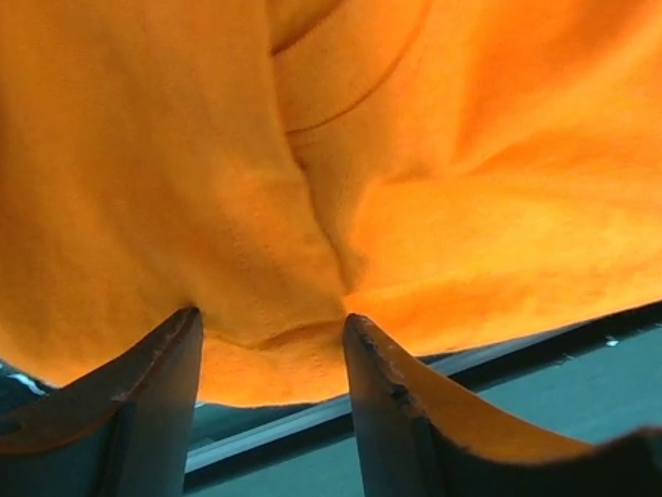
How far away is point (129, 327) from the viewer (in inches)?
5.74

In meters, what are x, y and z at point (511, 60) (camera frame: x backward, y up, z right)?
(-0.118, 0.038, 0.036)

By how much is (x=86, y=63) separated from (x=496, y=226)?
0.099 m

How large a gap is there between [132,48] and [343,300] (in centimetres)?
7.8

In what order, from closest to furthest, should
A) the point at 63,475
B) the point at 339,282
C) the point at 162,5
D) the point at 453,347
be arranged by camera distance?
the point at 63,475 → the point at 162,5 → the point at 339,282 → the point at 453,347

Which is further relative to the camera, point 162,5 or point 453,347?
point 453,347

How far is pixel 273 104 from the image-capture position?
4.35 inches

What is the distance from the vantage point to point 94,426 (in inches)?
2.84

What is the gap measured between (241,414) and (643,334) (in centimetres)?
15.2

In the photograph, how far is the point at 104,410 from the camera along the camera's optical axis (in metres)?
0.082

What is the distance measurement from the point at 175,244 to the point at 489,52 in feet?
0.260

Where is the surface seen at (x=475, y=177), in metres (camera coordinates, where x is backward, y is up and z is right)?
(-0.132, 0.016, 0.032)

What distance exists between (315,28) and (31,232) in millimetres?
79

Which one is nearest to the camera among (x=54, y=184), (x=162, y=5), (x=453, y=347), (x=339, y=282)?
(x=162, y=5)

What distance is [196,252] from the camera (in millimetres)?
135

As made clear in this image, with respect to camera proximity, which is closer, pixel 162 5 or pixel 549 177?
pixel 162 5

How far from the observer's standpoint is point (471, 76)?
0.118m

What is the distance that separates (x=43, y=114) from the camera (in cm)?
11.6

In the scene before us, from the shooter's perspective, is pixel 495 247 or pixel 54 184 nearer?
pixel 54 184

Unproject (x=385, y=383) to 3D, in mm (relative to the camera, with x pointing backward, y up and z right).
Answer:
(-103, -24, 9)

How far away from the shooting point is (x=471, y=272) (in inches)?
6.05

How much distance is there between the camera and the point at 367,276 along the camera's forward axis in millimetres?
143

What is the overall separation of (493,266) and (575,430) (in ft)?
0.429
